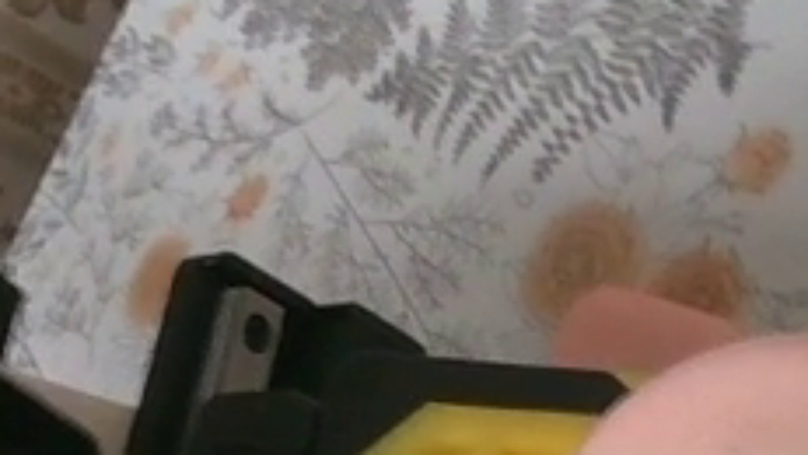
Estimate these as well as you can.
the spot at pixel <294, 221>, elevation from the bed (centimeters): 0.0
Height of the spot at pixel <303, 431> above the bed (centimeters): 17.6
